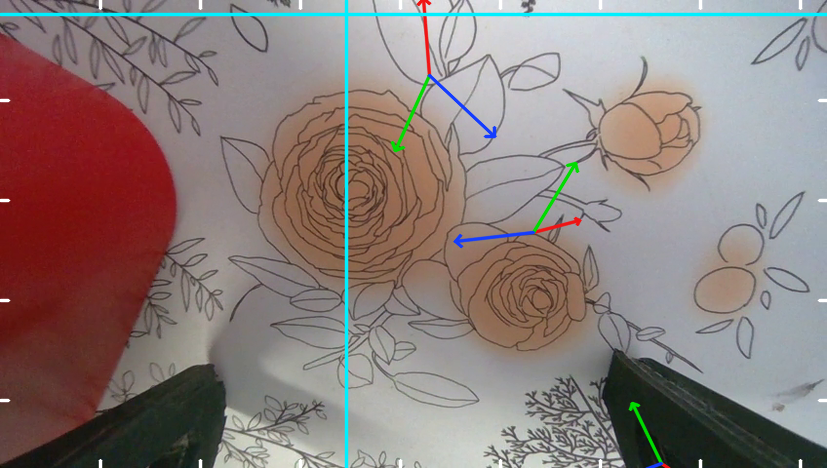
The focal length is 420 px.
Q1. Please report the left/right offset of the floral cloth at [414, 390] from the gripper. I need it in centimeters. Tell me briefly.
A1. Best guess: 0.2 cm left.

